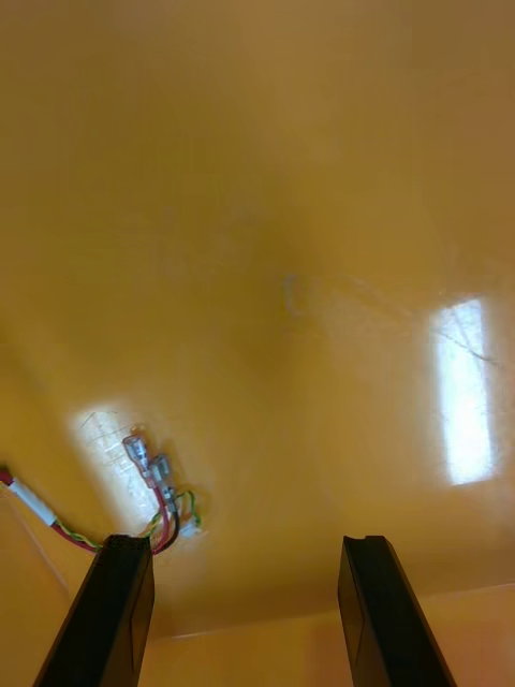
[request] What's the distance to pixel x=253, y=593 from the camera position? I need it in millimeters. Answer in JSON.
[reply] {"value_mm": 179}
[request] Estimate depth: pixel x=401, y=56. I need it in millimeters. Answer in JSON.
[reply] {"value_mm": 106}
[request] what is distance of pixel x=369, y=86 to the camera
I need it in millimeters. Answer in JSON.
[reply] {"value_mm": 109}
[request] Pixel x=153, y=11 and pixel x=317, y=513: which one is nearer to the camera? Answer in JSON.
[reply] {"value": "pixel x=153, y=11"}
